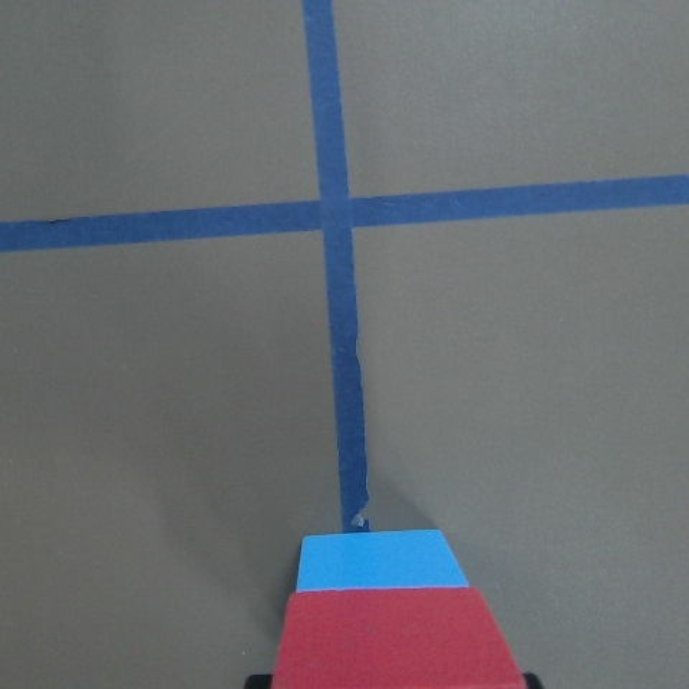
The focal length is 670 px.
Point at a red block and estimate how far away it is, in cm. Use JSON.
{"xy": [395, 638], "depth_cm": 14.9}
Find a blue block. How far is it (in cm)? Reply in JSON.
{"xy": [381, 561], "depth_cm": 19.9}
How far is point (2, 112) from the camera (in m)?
0.223
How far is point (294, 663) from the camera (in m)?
0.140
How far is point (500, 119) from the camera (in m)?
0.225
